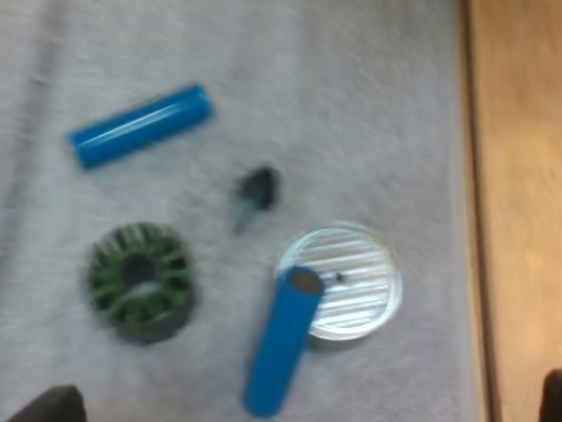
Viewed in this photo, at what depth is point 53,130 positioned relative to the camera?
31.0 cm

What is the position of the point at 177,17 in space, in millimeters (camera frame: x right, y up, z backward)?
(-53, 98, -339)

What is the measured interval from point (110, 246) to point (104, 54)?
12.2 cm

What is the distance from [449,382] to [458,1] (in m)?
0.200

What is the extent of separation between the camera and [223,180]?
30.6 cm

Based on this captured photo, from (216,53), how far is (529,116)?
0.159 m

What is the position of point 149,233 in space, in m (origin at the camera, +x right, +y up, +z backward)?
(-0.051, -0.009, -0.253)

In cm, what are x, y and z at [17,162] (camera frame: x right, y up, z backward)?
(-12.0, 2.2, -30.2)

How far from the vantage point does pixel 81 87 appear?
32.0cm

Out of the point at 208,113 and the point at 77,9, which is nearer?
the point at 208,113

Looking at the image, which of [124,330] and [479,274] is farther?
[479,274]

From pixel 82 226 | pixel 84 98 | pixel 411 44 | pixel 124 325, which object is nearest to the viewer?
pixel 124 325

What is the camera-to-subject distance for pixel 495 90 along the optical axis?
334 mm

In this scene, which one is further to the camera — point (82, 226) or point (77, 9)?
point (77, 9)

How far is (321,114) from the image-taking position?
32.3 cm

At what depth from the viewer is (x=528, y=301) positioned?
0.292 metres

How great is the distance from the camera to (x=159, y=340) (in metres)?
0.273

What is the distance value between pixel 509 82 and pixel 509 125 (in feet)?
0.083

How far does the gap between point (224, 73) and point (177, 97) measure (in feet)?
0.110

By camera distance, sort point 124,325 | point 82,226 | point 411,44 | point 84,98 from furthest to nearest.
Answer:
point 411,44, point 84,98, point 82,226, point 124,325

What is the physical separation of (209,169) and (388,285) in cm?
10.1

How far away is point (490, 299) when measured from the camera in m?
0.292

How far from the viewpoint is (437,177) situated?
314mm
